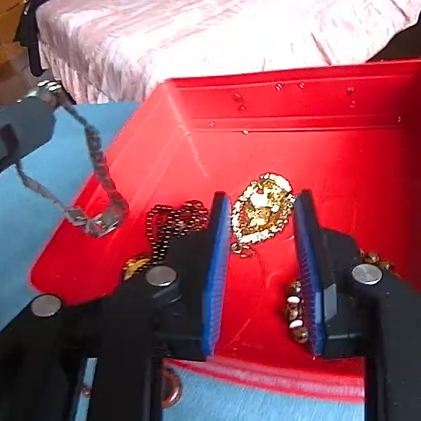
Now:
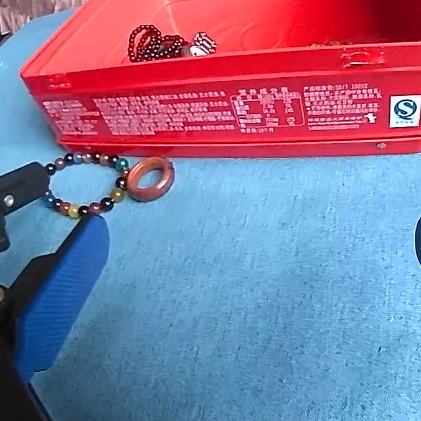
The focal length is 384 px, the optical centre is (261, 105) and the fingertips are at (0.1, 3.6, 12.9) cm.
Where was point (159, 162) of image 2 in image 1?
[168, 374]
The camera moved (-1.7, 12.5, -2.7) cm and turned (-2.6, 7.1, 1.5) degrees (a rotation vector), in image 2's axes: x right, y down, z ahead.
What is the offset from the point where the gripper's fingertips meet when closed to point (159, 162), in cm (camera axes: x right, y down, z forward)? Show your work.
Match in image 1: (168, 374)
Lens distortion: too large to triangulate
Depth by eye ~ 21.0 cm
Right of the camera ~ -5.8 cm
Down from the camera ~ 3.2 cm
From the fingertips = (right, down, depth) - fingertips = (-5.8, 3.2, 21.0) - (0.1, 3.6, 12.9) = (-5.9, -0.4, 8.1) cm
Between the fingers? no
